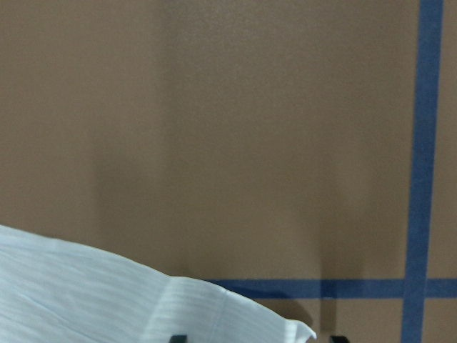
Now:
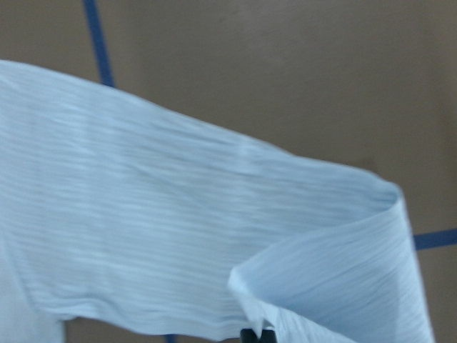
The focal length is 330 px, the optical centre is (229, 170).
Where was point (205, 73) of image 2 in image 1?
out of view
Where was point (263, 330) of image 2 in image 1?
out of view
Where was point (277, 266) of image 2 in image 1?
out of view
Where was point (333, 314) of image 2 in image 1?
out of view
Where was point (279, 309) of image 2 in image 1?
out of view
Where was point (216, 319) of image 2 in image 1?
out of view
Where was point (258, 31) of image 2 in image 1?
out of view
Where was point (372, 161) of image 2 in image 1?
out of view
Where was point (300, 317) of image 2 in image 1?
out of view
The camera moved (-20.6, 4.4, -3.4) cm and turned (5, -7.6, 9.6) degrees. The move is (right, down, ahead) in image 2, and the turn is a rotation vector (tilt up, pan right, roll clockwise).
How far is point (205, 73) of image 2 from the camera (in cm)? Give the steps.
Same point in image 1: out of view, so can't triangulate
Estimated depth ~ 22.4 cm
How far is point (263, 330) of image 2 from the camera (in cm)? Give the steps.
Same point in image 1: out of view, so can't triangulate
Estimated depth ~ 16.0 cm
